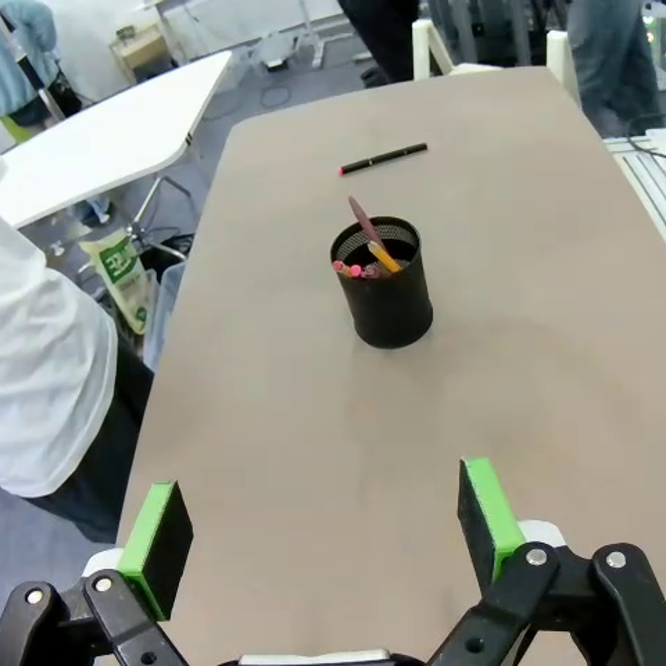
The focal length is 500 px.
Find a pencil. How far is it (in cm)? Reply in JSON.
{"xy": [375, 249], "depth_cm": 40.3}
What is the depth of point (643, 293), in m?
0.44
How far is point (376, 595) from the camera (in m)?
0.36
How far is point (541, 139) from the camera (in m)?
0.62
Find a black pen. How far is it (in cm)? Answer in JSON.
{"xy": [360, 165], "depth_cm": 68.3}
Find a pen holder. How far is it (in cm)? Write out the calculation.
Location: (390, 305)
Endpoints: (345, 297), (422, 270)
Size in the image = sqrt((422 - 345)^2 + (297 - 270)^2) = 82 px
Real size ≈ 7.2 cm
Depth = focal length * real size / size in the image = 500 * 7.2 / 82 = 43.9 cm
